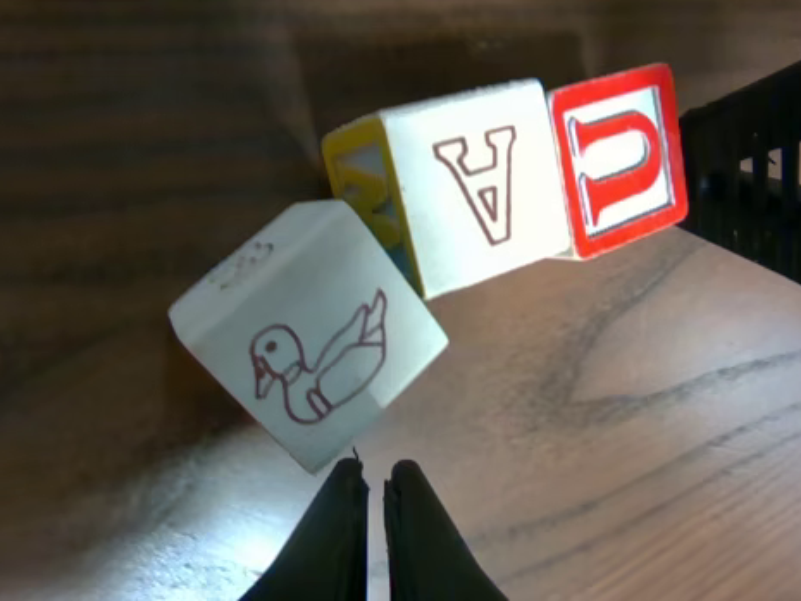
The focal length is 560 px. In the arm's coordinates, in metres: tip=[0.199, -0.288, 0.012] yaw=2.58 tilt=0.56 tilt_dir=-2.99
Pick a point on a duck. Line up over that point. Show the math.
Duck: at (321, 384)
Going straight down, the gripper lands at: (325, 444)
Gap right in the picture ≈ -0.012 m
Gap up in the picture ≈ 0.022 m
Picture right, in the arm's axes = (cos(yaw), sin(yaw)) = (cos(2.58), sin(2.58)) = (-0.846, 0.533)
Picture up, in the arm's axes = (-sin(yaw), cos(yaw)) = (-0.533, -0.846)
Move = gap right · picture right + gap up · picture up = -0.012 · (-0.846, 0.533) + 0.022 · (-0.533, -0.846) = (-0.002, -0.025) m
Target = tip + move = (0.199, -0.288) + (-0.002, -0.025) = (0.197, -0.313) m
Length of the move = √((-0.002)² + (-0.025)²) = 0.025 m
Lined up already (within 0.02 m)? 0.025 ≥ 0.02, so no
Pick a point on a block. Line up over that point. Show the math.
Block: at (305, 324)
Going straight down, the gripper lands at: (325, 444)
Gap right in the picture ≈ -0.014 m
Gap up in the picture ≈ 0.030 m
Picture right, in the arm's axes = (cos(yaw), sin(yaw)) = (cos(2.58), sin(2.58)) = (-0.846, 0.533)
Picture up, in the arm's axes = (-sin(yaw), cos(yaw)) = (-0.533, -0.846)
Move = gap right · picture right + gap up · picture up = -0.014 · (-0.846, 0.533) + 0.030 · (-0.533, -0.846) = (-0.004, -0.033) m
Target = tip + move = (0.199, -0.288) + (-0.004, -0.033) = (0.195, -0.321) m
Length of the move = √((-0.004)² + (-0.033)²) = 0.033 m
Lined up already (within 0.02 m)? 0.033 ≥ 0.02, so no
